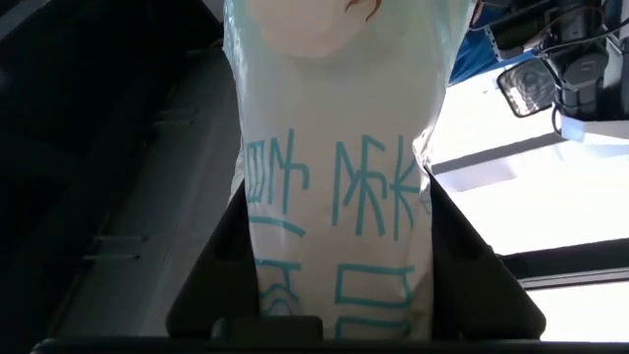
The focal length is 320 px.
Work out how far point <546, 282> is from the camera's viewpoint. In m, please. 0.29 m
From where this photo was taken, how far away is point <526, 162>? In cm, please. 158 cm
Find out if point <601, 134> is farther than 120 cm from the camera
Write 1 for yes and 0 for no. 0
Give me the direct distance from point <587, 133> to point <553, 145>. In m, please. 1.17 m
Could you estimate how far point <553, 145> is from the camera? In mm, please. 1510 mm
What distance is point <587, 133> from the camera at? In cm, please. 55 cm
